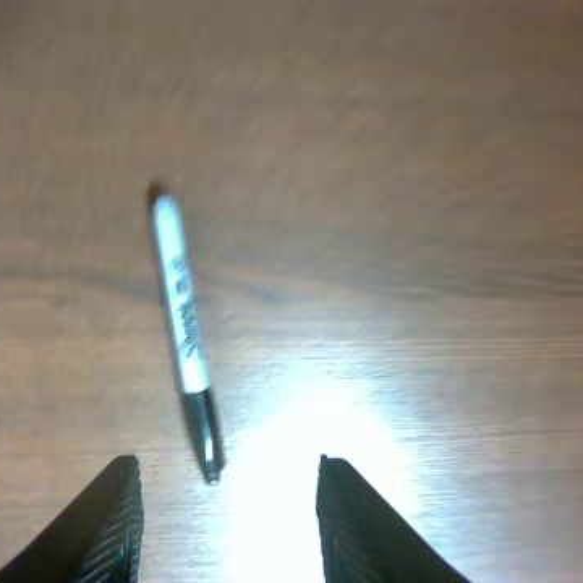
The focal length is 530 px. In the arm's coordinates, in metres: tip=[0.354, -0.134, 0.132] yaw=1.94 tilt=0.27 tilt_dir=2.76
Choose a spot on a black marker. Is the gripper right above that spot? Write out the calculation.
Black marker: pixel (177, 276)
Spot straight below the gripper: (173, 295)
Error right in the picture ≈ 0.001 m
Error up in the picture ≈ 0.009 m
Picture right, in the arm's axes = (cos(yaw), sin(yaw)) = (cos(1.94), sin(1.94)) = (-0.361, 0.933)
Picture up, in the arm's axes = (-sin(yaw), cos(yaw)) = (-0.933, -0.361)
Move = error right × picture right + error up × picture up = 0.001 × (-0.361, 0.933) + 0.009 × (-0.933, -0.361) = (-0.009, -0.002) m
Goal = tip + move = (0.354, -0.134) + (-0.009, -0.002) = (0.345, -0.136) m
Distance to move = √((-0.009)² + (-0.002)²) = 0.009 m
Lined up (within 0.02 m)? 0.009 < 0.02, so yes
